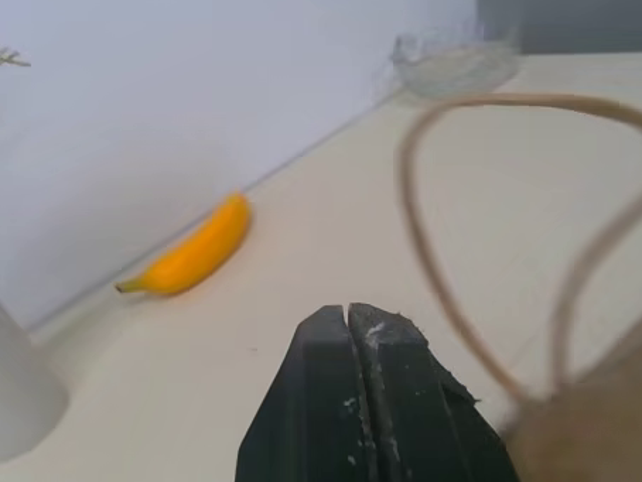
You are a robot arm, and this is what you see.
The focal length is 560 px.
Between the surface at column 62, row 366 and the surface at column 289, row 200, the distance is 282 millimetres.
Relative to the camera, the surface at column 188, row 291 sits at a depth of 509 millimetres.
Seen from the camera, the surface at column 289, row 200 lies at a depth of 613 millimetres.
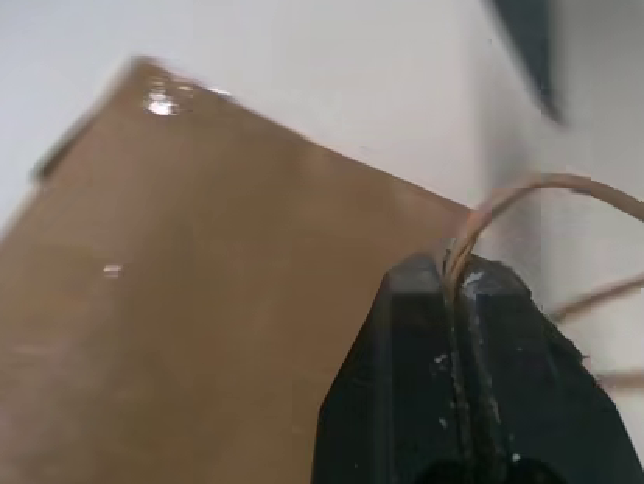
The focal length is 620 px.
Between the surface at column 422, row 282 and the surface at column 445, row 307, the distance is 6 millimetres.
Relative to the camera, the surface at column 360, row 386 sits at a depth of 66 millimetres.
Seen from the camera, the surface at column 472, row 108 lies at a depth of 248 millimetres.
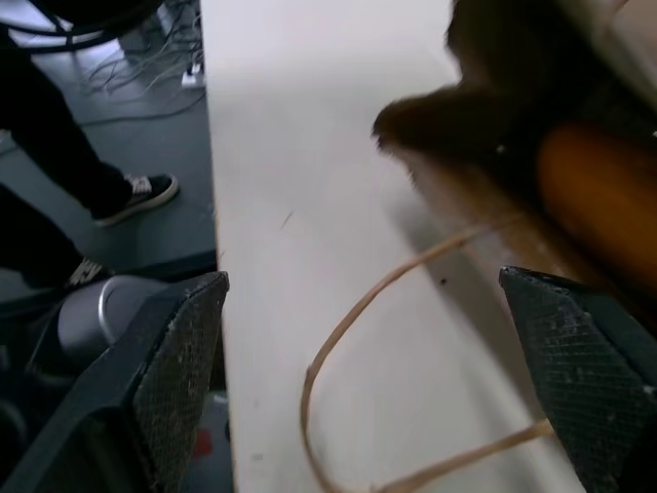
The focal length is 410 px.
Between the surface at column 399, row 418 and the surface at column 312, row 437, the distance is 38 millimetres.
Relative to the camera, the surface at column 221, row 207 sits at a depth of 248 millimetres.
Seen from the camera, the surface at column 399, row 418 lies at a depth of 172 millimetres.
